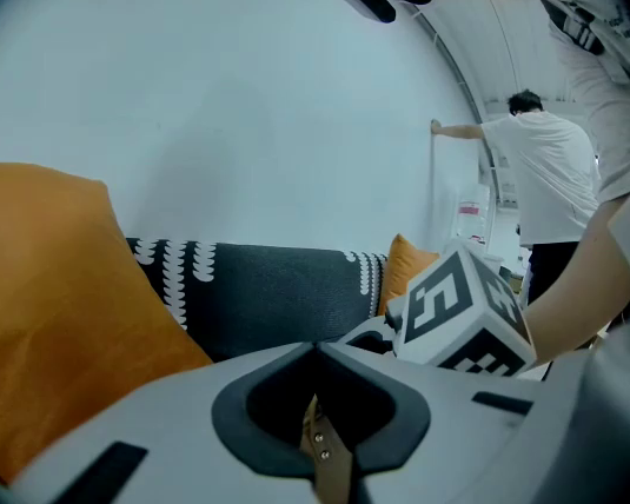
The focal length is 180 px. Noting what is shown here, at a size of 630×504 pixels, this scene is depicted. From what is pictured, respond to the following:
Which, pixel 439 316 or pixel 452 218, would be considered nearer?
pixel 439 316

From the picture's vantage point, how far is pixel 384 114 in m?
0.711

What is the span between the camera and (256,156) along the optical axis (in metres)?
0.460

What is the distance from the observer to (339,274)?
62.5cm

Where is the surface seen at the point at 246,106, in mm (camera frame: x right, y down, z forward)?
(-194, -418, 411)

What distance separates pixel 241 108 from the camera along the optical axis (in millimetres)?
405

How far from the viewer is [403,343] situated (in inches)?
4.12

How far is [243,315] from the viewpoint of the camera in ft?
1.412

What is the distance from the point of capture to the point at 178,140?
0.339m

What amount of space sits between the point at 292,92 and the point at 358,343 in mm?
703

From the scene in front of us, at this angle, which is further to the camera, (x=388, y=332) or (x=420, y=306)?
(x=388, y=332)

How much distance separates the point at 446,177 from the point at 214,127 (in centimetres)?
155.9

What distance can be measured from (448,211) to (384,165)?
0.929 meters

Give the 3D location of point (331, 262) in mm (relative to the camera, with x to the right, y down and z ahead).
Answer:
(57, 35, 615)

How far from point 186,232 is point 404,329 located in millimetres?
492

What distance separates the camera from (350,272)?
0.655 meters

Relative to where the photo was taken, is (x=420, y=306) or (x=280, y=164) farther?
(x=280, y=164)

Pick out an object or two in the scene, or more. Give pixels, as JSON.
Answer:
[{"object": "tan riveted strap", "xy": [326, 465]}]
